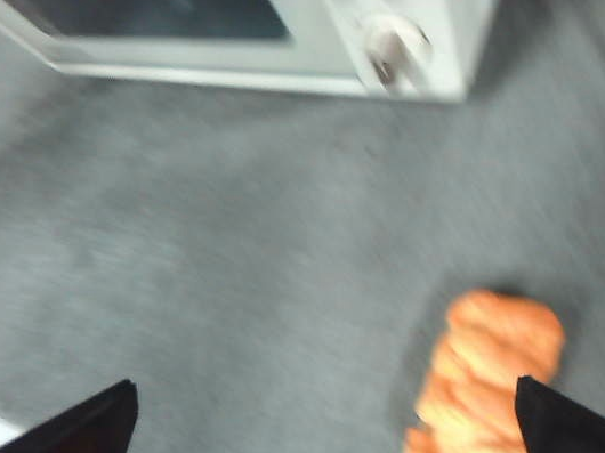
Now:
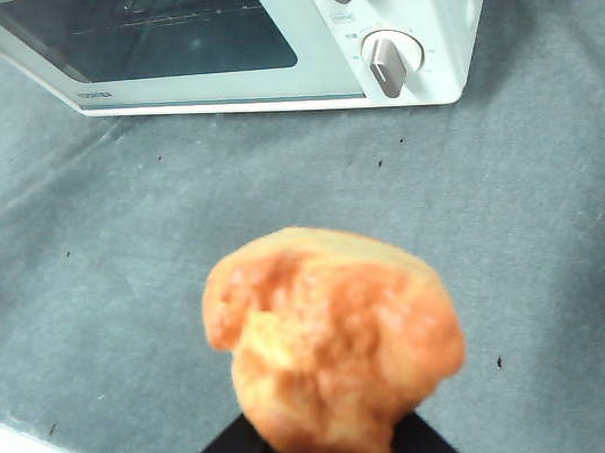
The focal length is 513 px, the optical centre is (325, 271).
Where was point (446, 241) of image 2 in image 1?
[434, 245]
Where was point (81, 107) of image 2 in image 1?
[51, 61]
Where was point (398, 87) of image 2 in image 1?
[398, 76]
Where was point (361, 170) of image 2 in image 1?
[350, 160]
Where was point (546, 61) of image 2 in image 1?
[555, 59]
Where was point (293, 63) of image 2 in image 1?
[286, 37]
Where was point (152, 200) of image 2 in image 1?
[124, 170]
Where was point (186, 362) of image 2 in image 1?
[151, 348]
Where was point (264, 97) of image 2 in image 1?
[251, 70]
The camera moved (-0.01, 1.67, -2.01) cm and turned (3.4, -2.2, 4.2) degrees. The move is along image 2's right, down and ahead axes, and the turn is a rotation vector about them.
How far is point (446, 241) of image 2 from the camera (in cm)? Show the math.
Same point in image 1: (434, 245)
Lens distortion: small
Without the rotation = (434, 245) rotated by (-3.4, 2.2, -4.2) degrees = (453, 267)
Disparity in y = 267 − 241 = 26 px
Pixels from centre = 267 − 271 = -4 px
Depth = (focal length × move down − pixels from centre × move ahead) ÷ disparity = (513 × 1.67 − (-4) × (-2.01)) ÷ 26 = (856.71 − 8.04) ÷ 26 = 848.67 ÷ 26 = 32.6 cm
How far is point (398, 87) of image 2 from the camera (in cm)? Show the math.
Same point in image 1: (398, 76)
Lens distortion: small
Without the rotation = (398, 76) rotated by (-3.4, 2.2, -4.2) degrees = (403, 104)
Disparity in y = 104 − 87 = 17 px
Pixels from centre = 104 − 271 = -167 px
Depth = (focal length × move down − pixels from centre × move ahead) ÷ disparity = (513 × 1.67 − (-167) × (-2.01)) ÷ 17 = (856.71 − 335.67) ÷ 17 = 521.04 ÷ 17 = 30.6 cm
